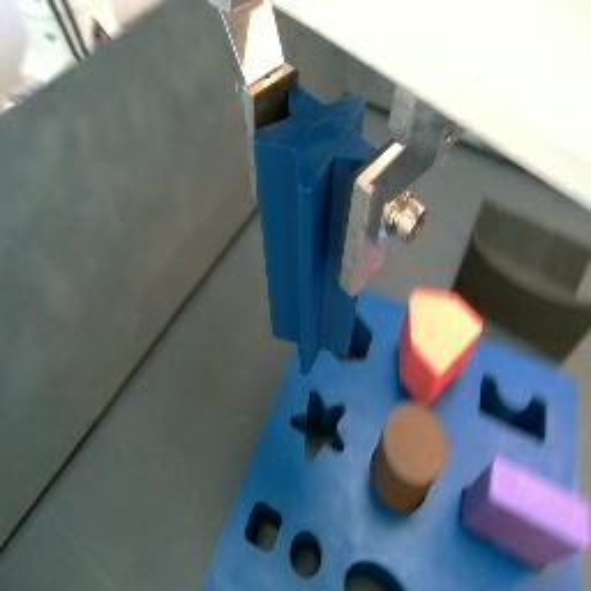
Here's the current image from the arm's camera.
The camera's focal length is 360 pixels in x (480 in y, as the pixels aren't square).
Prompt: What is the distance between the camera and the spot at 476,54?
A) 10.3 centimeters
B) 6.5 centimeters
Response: B)

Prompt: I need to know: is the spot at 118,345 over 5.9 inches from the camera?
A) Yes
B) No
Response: A)

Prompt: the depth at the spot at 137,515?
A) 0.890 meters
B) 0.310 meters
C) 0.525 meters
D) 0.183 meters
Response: B)

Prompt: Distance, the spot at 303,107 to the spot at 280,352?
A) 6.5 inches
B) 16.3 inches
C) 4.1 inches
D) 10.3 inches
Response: D)

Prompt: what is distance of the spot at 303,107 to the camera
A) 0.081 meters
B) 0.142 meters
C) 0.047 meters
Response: B)

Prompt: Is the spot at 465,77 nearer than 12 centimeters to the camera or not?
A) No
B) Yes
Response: B)

